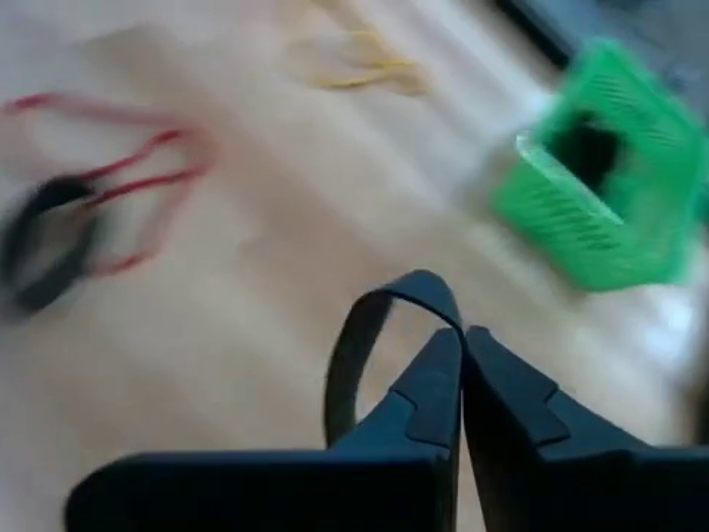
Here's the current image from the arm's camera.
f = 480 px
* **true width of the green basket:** 0.110 metres.
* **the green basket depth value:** 0.247 metres.
